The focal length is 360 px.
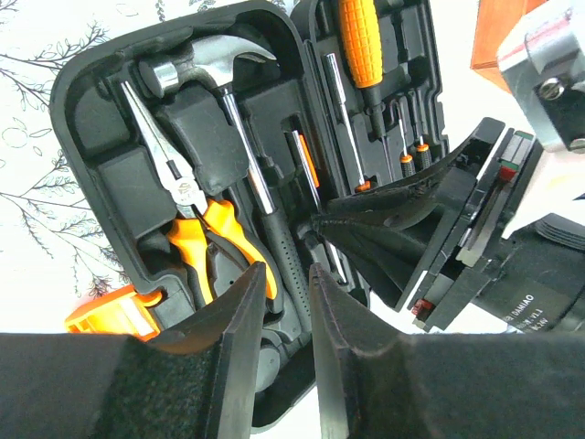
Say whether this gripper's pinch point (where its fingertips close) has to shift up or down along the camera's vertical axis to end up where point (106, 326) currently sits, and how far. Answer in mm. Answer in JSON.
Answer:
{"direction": "down", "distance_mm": 32}

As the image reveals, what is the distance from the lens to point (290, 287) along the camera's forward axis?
246mm

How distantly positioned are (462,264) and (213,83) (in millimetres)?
151

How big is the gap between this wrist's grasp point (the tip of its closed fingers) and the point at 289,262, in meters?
0.09

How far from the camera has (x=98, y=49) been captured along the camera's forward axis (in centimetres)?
13.8

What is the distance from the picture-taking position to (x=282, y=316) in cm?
24.7

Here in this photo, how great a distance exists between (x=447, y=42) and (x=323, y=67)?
0.22 metres

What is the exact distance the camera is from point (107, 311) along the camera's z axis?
17.0 centimetres

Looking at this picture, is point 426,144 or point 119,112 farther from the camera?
point 426,144

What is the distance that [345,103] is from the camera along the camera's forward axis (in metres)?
0.26

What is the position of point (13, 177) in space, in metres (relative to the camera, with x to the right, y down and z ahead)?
(-0.125, -0.021, 0.156)

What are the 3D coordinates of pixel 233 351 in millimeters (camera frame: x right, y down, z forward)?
(-12, 25, 70)

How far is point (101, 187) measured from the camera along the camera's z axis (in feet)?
0.49

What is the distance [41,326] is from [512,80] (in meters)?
0.22

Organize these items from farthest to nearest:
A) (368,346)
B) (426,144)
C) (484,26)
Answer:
(484,26)
(426,144)
(368,346)

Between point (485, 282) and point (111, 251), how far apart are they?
18.0 centimetres

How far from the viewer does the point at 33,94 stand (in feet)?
0.51

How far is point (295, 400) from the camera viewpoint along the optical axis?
0.26 m

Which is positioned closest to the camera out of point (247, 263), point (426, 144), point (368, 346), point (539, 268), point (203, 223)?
point (368, 346)

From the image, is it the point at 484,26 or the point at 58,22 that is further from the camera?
the point at 484,26

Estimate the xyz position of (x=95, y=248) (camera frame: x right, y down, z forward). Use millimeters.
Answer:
(-103, 12, 183)

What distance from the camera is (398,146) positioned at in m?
0.30

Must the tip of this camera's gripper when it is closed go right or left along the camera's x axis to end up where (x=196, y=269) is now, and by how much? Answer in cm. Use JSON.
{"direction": "left", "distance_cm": 4.9}

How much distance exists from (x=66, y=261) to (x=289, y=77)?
0.16 m

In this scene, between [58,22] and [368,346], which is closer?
[368,346]

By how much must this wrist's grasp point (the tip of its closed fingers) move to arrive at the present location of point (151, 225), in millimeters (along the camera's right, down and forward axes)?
(-65, -18, 19)

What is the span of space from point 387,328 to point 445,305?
0.10m
